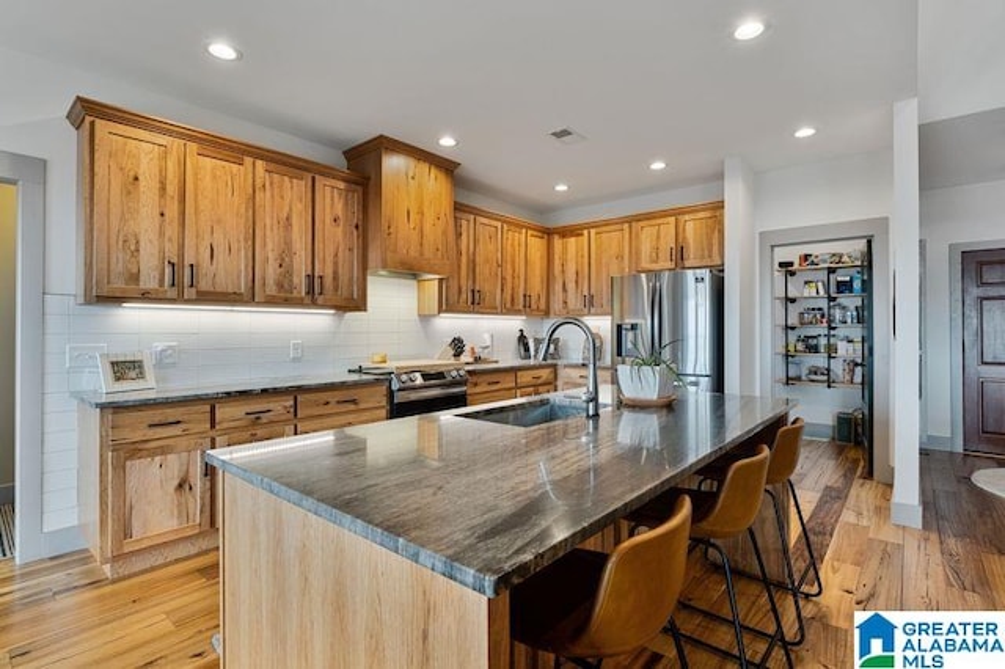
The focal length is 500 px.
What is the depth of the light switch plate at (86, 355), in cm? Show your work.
Edges: (65, 353), (107, 351)
True size ≈ 23.0 cm
Apparent size = √((107 − 65)² + (353 − 351)²) = 42 px
Depth = focal length × true size ÷ apparent size = 500 × 23.0 ÷ 42 = 273.8 cm
